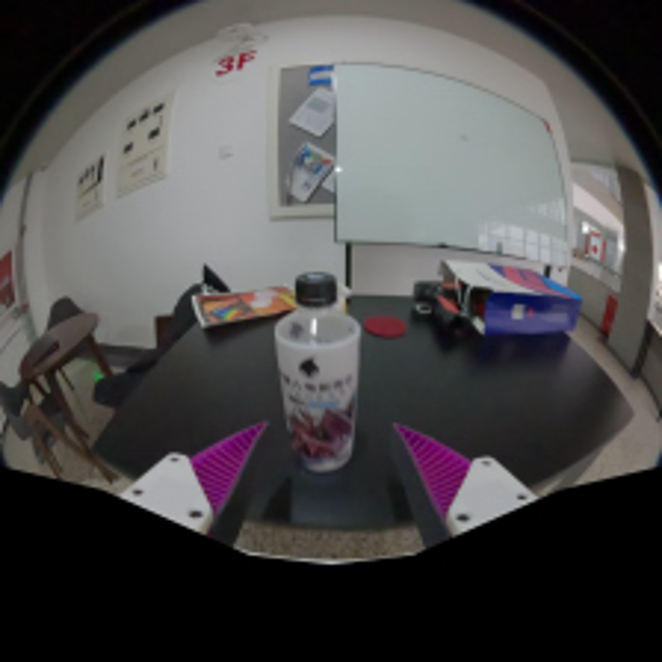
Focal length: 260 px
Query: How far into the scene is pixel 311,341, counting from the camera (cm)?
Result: 17.4 centimeters.
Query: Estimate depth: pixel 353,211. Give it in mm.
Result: 882 millimeters.
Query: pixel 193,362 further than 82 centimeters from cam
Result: No.
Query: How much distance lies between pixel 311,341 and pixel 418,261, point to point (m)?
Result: 1.377 meters.
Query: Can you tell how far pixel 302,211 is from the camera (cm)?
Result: 126.0 centimeters.
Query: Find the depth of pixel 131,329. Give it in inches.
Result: 63.4 inches.
